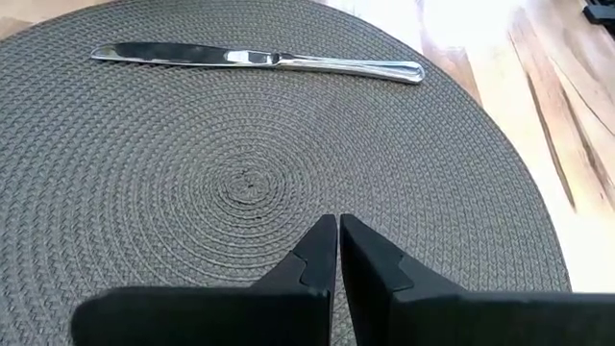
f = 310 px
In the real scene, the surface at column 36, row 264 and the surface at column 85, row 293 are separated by 0.026 m, point to point.
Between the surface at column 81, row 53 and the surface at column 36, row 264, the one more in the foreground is the surface at column 36, row 264.
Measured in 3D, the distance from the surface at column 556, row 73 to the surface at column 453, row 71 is 0.113 m.
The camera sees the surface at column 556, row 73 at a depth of 0.286 m.
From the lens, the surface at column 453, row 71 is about 0.260 m away.
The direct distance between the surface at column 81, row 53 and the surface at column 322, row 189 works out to 0.178 m.
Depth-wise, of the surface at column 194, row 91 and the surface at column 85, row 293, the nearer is the surface at column 85, row 293.
